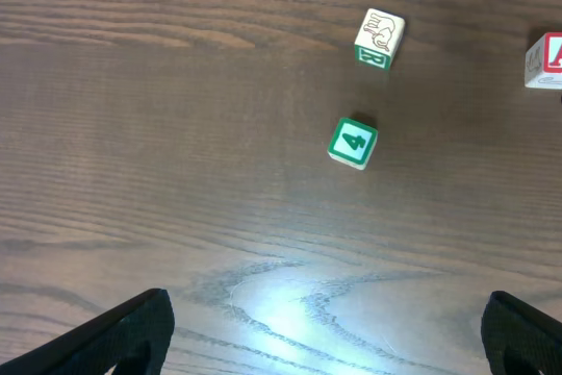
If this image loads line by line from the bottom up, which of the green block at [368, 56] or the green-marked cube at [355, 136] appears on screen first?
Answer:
the green-marked cube
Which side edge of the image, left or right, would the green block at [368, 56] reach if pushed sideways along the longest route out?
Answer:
left
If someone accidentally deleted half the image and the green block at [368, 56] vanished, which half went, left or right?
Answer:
right
